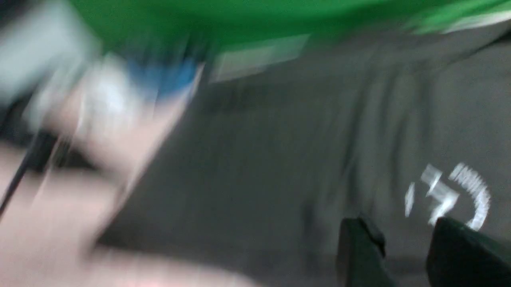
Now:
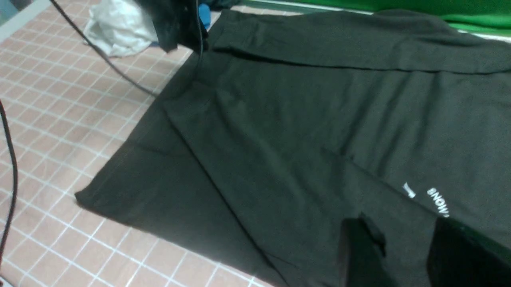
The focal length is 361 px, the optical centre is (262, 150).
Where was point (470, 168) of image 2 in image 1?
[495, 137]
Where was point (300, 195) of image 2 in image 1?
[313, 209]
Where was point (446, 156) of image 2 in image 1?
[464, 133]
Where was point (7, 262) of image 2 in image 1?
out of view
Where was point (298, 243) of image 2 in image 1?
[321, 261]
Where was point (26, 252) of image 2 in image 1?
out of view
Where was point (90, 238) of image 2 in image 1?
out of view
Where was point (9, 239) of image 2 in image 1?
out of view
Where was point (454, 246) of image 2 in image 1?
on the gripper
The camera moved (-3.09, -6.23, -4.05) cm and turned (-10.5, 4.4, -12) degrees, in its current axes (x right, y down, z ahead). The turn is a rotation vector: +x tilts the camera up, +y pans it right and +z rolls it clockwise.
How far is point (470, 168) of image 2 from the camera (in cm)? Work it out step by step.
In image 1: (495, 137)
Lens distortion: small
Without the rotation = (495, 137) rotated by (10.5, -4.4, 12) degrees = (464, 117)
Parallax in y = 117 - 168 = -51 px
Pixels from centre = 117 - 150 = -33 px
Depth = (focal length * move down - pixels from centre * move ahead) / parallax = (361 * (-6.23) - (-33) * (-4.05)) / (-51) = (-2249.03 - 133.65) / (-51) = -2382.68 / (-51) = 46.7 cm
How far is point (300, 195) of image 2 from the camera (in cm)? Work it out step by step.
In image 1: (313, 209)
Lens distortion: small
Without the rotation = (313, 209) rotated by (10.5, -4.4, 12) degrees = (278, 149)
Parallax in y = 149 - 195 = -46 px
Pixels from centre = 149 - 150 = -1 px
Depth = (focal length * move down - pixels from centre * move ahead) / parallax = (361 * (-6.23) - (-1) * (-4.05)) / (-46) = (-2249.03 - 4.05) / (-46) = -2253.08 / (-46) = 49.0 cm
